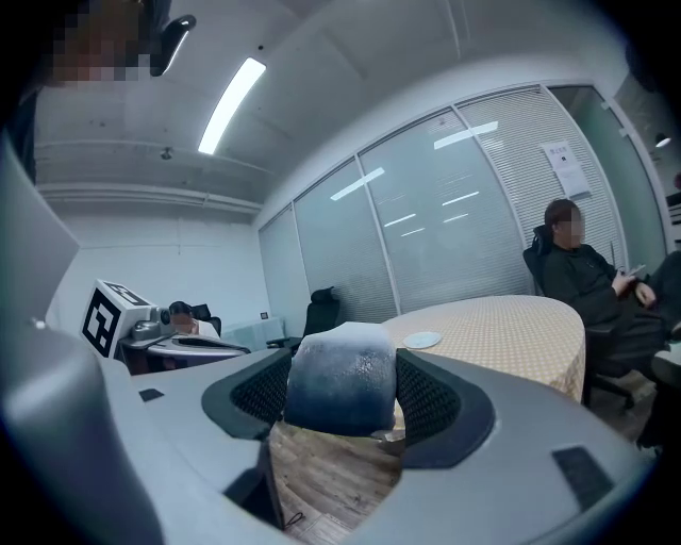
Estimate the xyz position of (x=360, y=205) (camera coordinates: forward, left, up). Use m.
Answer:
(1.515, -0.175, 0.652)

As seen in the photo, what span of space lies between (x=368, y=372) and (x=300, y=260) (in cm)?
206.4

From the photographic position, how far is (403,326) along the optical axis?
843 mm

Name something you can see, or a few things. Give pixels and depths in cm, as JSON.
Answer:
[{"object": "small whitish-grey block", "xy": [341, 378], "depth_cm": 7.8}, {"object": "plate", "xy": [422, 342], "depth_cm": 56.5}]

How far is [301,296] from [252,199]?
220.9 cm

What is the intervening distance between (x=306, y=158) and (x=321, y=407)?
2.473 metres

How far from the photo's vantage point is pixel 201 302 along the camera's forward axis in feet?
6.317

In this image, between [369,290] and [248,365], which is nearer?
[248,365]

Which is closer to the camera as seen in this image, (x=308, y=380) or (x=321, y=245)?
(x=308, y=380)

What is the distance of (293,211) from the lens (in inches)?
82.24

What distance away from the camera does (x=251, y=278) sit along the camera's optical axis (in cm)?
250.8

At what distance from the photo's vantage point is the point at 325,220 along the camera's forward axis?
1781mm

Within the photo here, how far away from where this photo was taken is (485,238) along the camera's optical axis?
3.039 feet

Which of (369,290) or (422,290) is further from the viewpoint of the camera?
(369,290)

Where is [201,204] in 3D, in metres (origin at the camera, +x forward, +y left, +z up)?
(1.828, 2.083, 0.995)

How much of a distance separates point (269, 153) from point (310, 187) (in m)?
1.274

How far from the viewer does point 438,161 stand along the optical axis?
1056 mm

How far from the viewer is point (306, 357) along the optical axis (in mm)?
90
